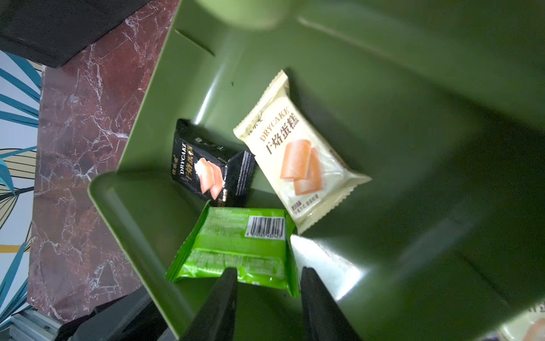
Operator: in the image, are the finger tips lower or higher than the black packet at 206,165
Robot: Lower.
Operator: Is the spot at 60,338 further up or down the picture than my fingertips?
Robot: Down.
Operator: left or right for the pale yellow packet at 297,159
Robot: Right.
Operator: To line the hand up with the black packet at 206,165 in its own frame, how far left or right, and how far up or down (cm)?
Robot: Left 4.8 centimetres and up 2.4 centimetres.
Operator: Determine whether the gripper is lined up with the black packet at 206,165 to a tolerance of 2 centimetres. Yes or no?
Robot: No.
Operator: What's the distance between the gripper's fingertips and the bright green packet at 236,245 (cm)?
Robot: 3.1 centimetres.
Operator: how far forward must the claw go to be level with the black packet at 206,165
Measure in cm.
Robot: 6.8 centimetres.
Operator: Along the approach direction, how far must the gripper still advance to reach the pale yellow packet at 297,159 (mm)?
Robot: 47 millimetres.
